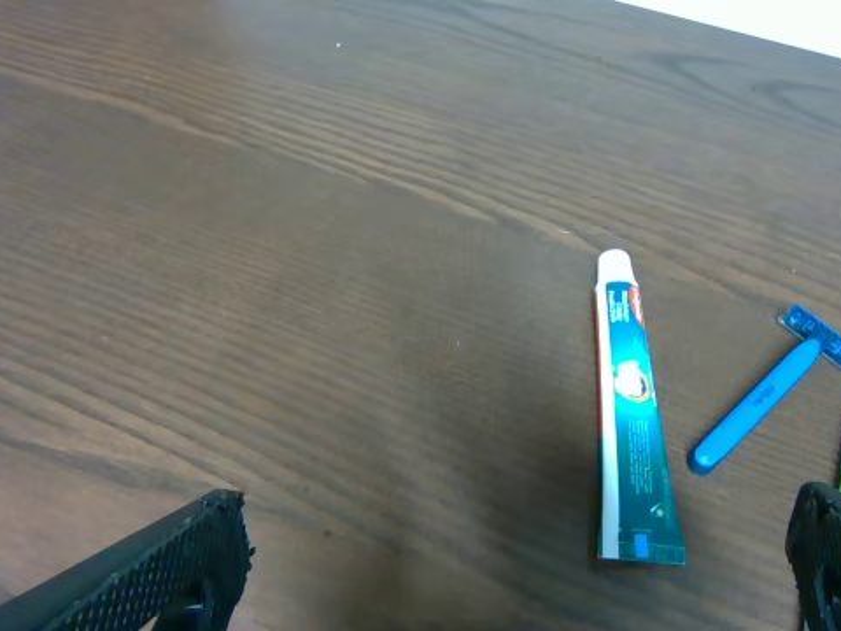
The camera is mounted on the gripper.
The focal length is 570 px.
1. To find the toothpaste tube in a copy of this photo rotated 180 degrees, should you look on the right or left?
left
2. Between the toothpaste tube and the image centre, which has the larger pixel x-coordinate, the centre or the object?
the object
